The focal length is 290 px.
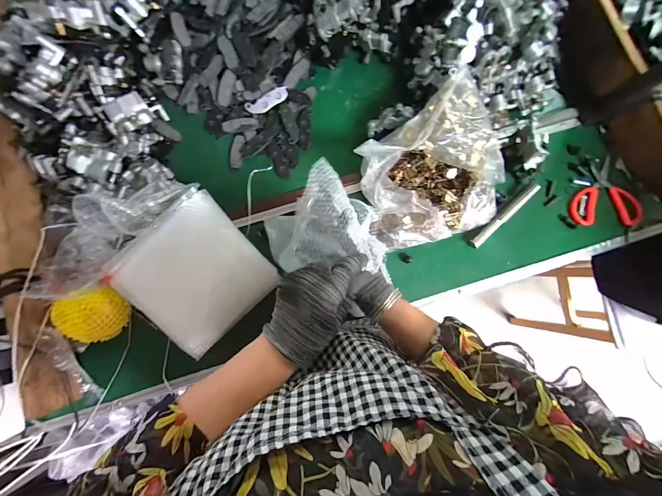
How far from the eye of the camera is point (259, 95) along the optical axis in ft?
1.975

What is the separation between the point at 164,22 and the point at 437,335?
783mm

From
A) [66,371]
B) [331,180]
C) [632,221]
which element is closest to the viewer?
[331,180]

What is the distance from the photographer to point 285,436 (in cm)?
19.1

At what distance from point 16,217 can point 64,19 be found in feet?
1.160

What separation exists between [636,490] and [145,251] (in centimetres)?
59.8

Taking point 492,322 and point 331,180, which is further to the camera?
point 492,322

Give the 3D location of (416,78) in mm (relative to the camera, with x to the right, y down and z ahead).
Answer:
(177, -348, 588)

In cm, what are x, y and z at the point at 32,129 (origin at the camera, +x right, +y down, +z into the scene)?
(-55.0, -21.8, 52.6)

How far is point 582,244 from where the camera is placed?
0.582 m

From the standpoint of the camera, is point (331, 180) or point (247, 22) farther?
point (247, 22)

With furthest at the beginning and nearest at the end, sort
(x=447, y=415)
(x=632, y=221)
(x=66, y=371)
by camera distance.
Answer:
(x=632, y=221)
(x=66, y=371)
(x=447, y=415)

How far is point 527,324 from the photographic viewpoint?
1160 mm

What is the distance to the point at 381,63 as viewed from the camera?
635 mm

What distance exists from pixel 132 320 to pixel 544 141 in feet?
2.985

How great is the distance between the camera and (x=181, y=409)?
0.867ft

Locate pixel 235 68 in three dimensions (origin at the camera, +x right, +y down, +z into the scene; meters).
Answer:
(-0.194, -0.363, 0.578)

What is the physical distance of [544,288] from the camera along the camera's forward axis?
114.6cm

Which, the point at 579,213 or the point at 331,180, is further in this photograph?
the point at 579,213

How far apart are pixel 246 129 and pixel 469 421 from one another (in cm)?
61.9

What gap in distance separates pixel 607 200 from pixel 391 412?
700 mm

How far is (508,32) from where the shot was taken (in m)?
0.525

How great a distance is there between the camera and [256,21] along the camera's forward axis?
574 millimetres
